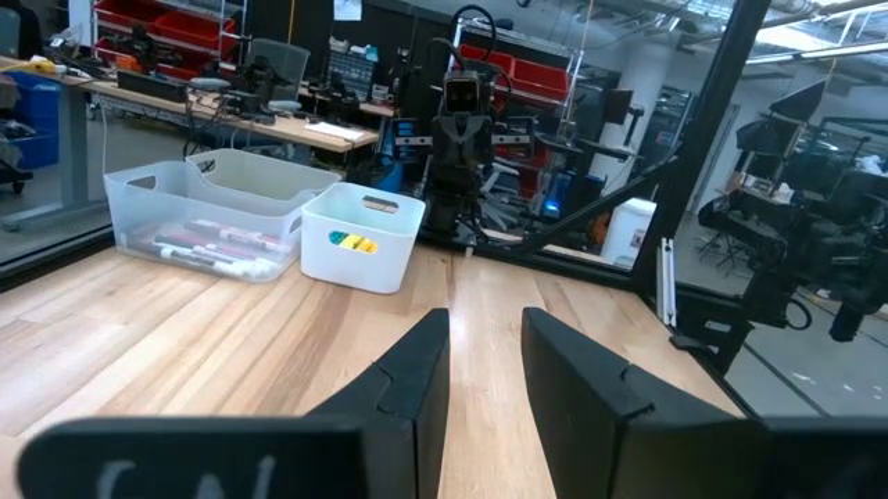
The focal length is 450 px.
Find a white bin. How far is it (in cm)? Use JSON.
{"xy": [350, 209], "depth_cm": 69.1}
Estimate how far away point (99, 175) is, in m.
2.466
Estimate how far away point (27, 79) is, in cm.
269.4
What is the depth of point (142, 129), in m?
3.644
